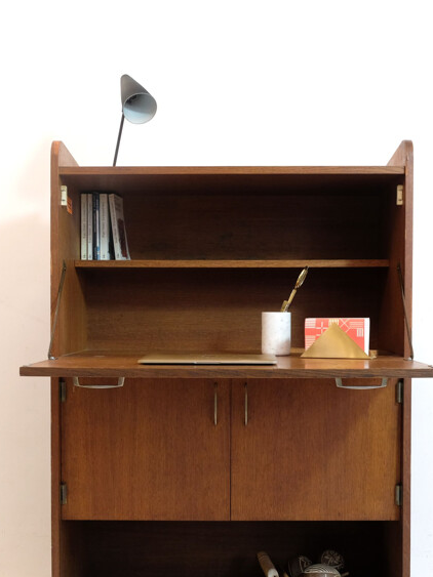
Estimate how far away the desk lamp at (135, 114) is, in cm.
247.9
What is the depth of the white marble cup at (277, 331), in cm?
242.2
